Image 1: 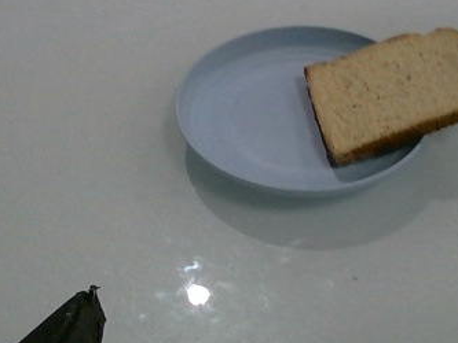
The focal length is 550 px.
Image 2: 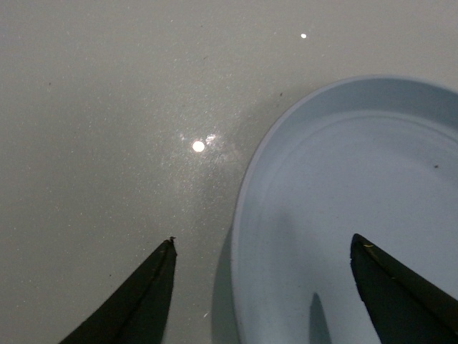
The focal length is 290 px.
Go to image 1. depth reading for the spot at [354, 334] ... 31.2 centimetres.
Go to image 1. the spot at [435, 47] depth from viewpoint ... 41.3 centimetres.
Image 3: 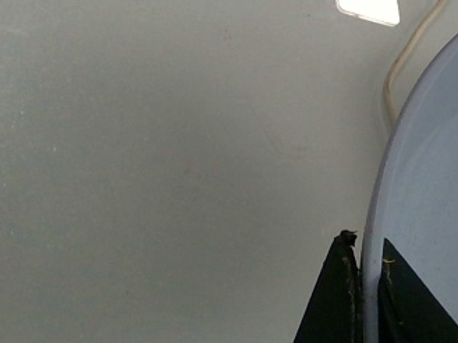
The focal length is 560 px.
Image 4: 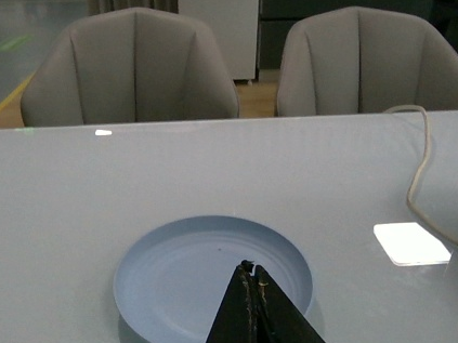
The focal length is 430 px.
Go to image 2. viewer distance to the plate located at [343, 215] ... 14.1 centimetres.
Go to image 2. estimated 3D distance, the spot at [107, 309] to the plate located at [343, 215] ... 11.3 centimetres.
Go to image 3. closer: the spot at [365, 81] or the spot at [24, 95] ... The spot at [24, 95].
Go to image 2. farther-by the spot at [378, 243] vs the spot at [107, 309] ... 7.0 centimetres.
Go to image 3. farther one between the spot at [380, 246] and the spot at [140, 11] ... The spot at [140, 11].
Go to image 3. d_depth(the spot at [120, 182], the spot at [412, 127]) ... 25.6 centimetres.
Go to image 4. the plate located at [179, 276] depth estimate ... 45.8 centimetres.
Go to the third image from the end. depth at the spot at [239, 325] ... 10.2 centimetres.
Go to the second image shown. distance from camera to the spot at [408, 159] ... 16.2 centimetres.
